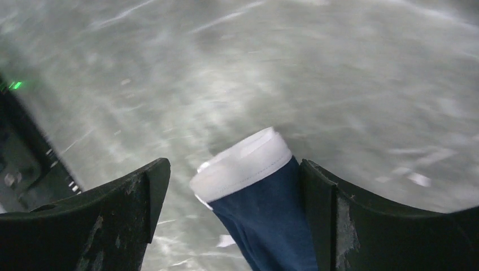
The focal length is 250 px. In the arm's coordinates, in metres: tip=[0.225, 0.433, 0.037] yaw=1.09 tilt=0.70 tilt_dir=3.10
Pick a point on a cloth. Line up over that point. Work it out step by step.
Cloth: at (243, 183)
Spot straight below the gripper: (234, 165)
Offset right in the picture ≈ 0.009 m
Offset up in the picture ≈ -0.007 m
Picture right, in the arm's axes = (cos(yaw), sin(yaw)) = (cos(1.09), sin(1.09)) = (0.462, 0.887)
Picture up, in the arm's axes = (-sin(yaw), cos(yaw)) = (-0.887, 0.462)
Move = offset right * picture right + offset up * picture up = 0.009 * (0.462, 0.887) + (-0.007) * (-0.887, 0.462) = (0.010, 0.005) m
Target = tip + move = (0.225, 0.433) + (0.010, 0.005) = (0.235, 0.438) m
Length of the move = sqrt(0.010^2 + 0.005^2) = 0.011 m
Lined up before moving (within 0.02 m)? 0.011 < 0.02, so yes
